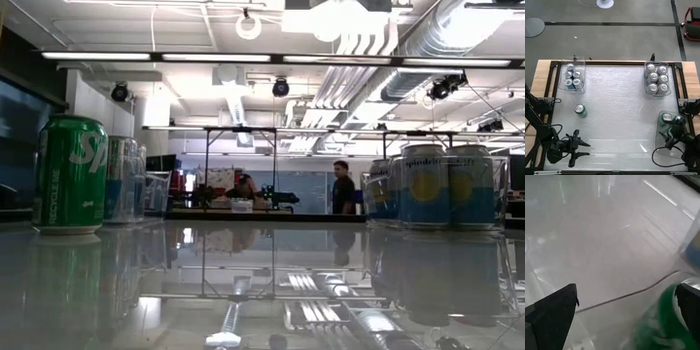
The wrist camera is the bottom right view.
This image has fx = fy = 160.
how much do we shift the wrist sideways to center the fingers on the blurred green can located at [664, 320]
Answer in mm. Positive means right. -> 33
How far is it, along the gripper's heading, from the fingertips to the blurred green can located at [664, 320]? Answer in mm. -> 15
